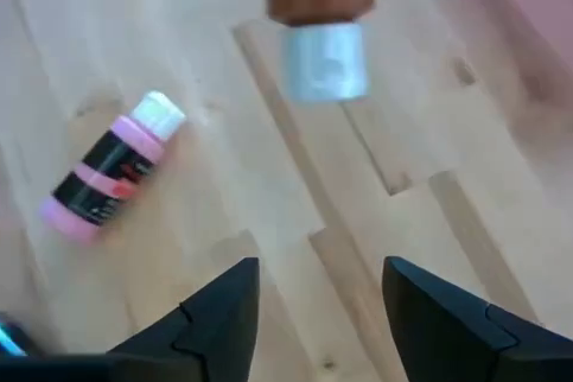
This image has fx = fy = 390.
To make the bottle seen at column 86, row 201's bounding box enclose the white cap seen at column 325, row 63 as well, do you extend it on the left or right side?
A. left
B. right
B.
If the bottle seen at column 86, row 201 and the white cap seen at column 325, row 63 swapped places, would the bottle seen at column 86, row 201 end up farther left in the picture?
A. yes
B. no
B.
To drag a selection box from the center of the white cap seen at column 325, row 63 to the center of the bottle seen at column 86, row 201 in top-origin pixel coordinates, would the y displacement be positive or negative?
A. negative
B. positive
B.
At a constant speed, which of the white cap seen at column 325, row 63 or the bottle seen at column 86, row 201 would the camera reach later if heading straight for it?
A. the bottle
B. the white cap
A.
